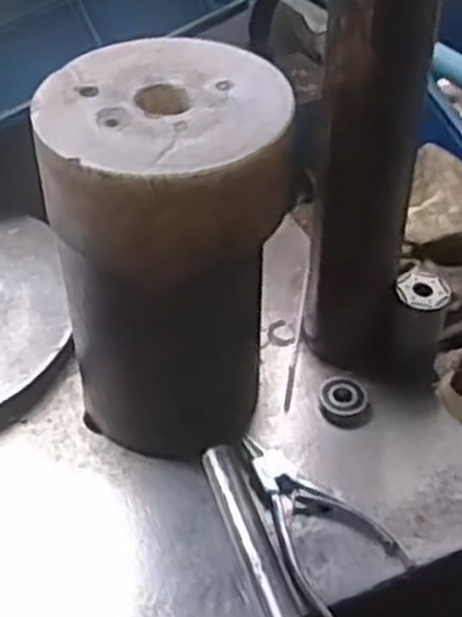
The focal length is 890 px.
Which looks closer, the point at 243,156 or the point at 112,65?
the point at 243,156

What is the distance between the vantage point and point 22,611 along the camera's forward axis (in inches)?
21.78

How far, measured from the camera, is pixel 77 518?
0.602 meters

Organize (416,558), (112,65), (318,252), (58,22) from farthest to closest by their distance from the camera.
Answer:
1. (58,22)
2. (318,252)
3. (416,558)
4. (112,65)

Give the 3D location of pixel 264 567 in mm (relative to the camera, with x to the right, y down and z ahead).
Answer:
(18, 150, 537)

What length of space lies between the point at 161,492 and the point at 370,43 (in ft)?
1.052

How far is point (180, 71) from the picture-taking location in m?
0.517

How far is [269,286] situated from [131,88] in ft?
0.965

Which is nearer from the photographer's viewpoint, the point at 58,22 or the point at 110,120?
the point at 110,120

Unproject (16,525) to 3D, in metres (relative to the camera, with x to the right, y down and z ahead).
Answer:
(-0.143, 0.143, 0.596)

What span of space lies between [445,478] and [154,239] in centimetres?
27.9

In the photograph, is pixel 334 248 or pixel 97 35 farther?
pixel 97 35

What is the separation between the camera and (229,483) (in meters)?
0.579

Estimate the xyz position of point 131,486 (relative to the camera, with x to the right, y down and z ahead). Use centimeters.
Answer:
(-6.9, 12.0, 61.5)

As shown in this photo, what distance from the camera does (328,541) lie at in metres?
0.589

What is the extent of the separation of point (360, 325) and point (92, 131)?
280mm

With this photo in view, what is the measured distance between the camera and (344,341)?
2.217 ft

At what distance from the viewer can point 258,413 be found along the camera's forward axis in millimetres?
656

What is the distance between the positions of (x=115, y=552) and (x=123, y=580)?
2.0 centimetres

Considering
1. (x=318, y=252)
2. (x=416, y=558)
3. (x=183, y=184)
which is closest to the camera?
(x=183, y=184)

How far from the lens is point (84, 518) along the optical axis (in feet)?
1.976

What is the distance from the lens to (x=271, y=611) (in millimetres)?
520

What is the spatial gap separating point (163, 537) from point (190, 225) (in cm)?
22.5
